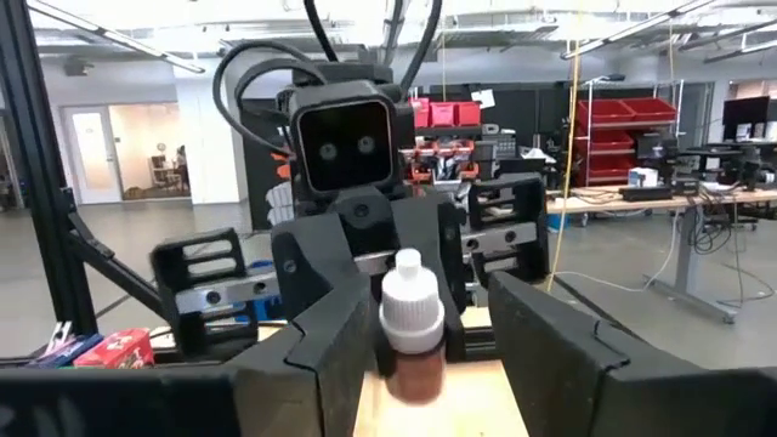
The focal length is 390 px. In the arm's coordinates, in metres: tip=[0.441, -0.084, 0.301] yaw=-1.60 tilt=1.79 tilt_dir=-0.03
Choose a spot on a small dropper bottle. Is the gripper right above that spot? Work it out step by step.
Small dropper bottle: at (410, 304)
Spot straight below the gripper: (429, 351)
Offset right in the image ~ -0.006 m
Offset up in the image ~ -0.012 m, after correcting for the viewing angle (in raw pixels, the point is above the landing spot)
Image right, in the arm's axes = (cos(yaw), sin(yaw)) = (cos(-1.60), sin(-1.60)) = (-0.029, -1.000)
Image up, in the arm's axes = (-sin(yaw), cos(yaw)) = (1.000, -0.029)
Move = offset right * image right + offset up * image up = -0.006 * (-0.029, -1.000) + (-0.012) * (1.000, -0.029) = (-0.012, 0.006) m
New position = tip + move = (0.441, -0.084) + (-0.012, 0.006) = (0.429, -0.078) m
Length of the move = sqrt((-0.012)**2 + 0.006**2) = 0.013 m
Lined up (within 0.02 m)? 0.013 < 0.02, so yes
